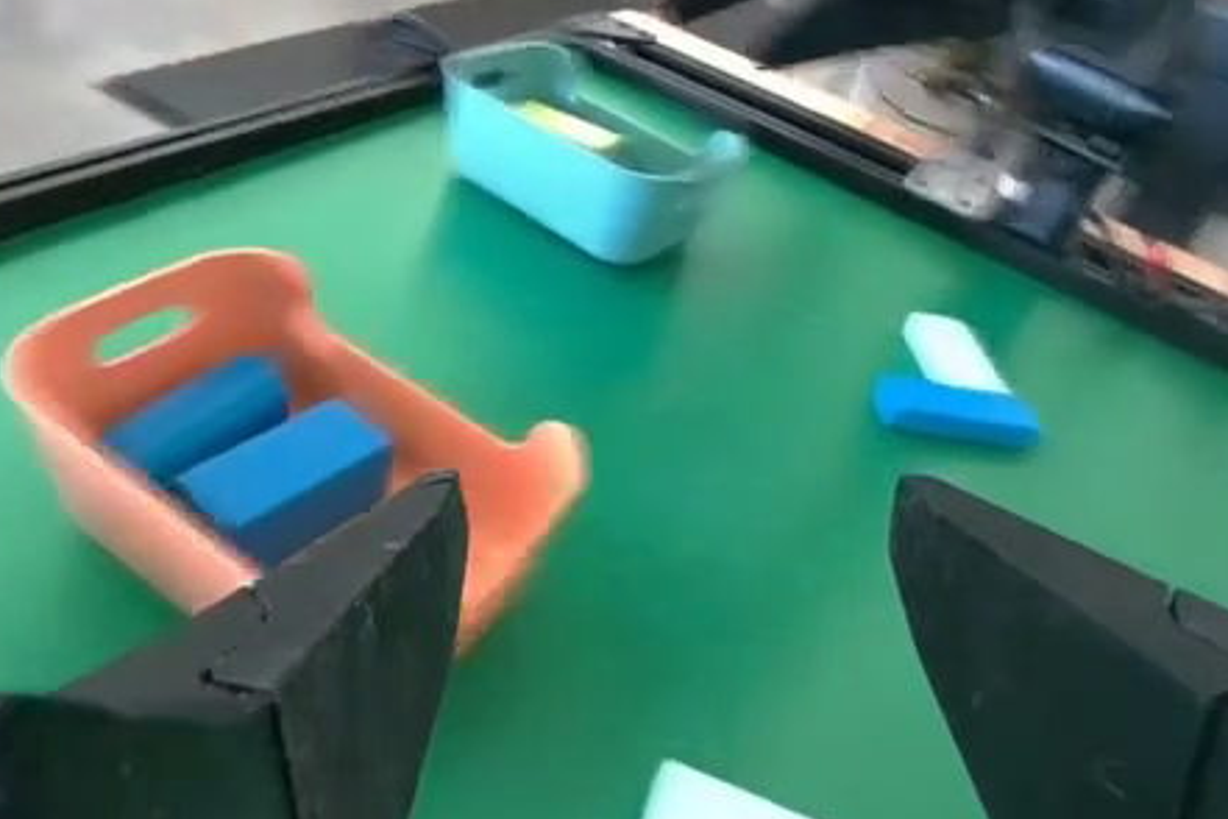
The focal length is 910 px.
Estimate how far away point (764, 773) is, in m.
0.27
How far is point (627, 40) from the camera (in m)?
0.72
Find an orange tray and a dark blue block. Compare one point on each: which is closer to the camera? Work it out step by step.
Orange tray: at (238, 293), depth ≈ 31.6 cm
Dark blue block: at (978, 416), depth ≈ 41.9 cm
Depths: 31.6 < 41.9
Closer to the camera: orange tray
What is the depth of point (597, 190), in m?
0.45
